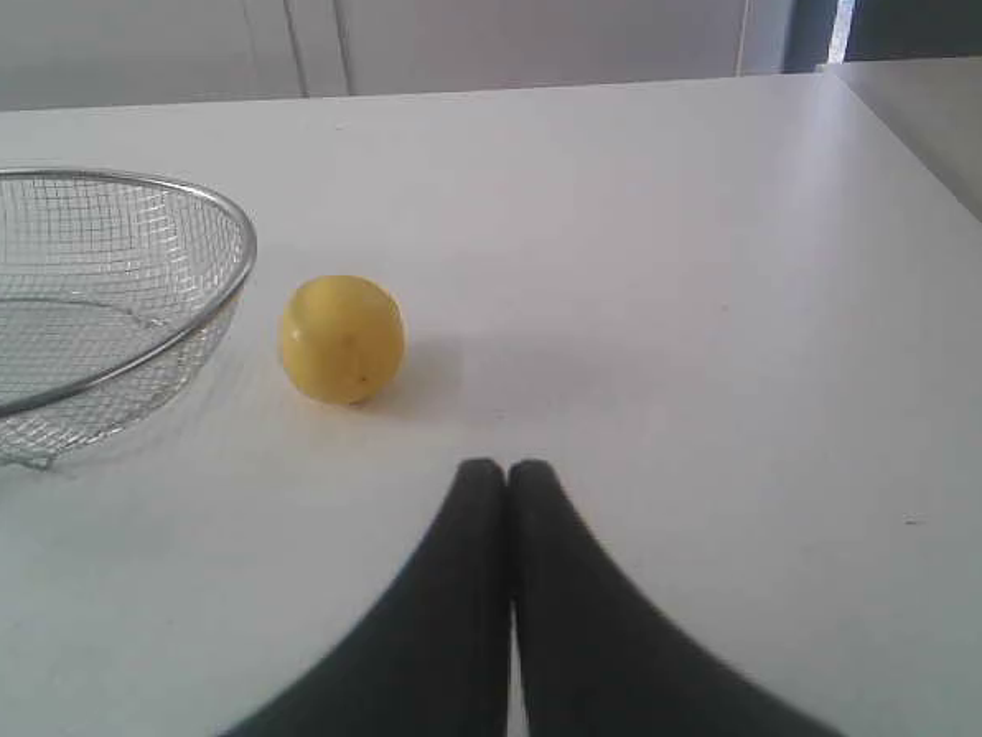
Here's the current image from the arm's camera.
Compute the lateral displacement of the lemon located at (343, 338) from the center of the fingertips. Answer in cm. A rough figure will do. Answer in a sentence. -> The arm's lateral step to align the jaws with the lemon located at (343, 338) is 6 centimeters to the left.
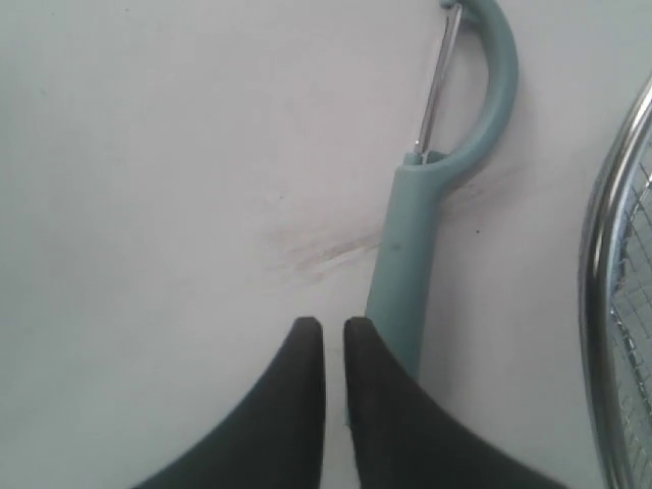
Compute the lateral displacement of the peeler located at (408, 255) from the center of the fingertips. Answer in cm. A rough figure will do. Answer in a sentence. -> The arm's lateral step to align the jaws with the peeler located at (408, 255) is 3 centimeters to the right.
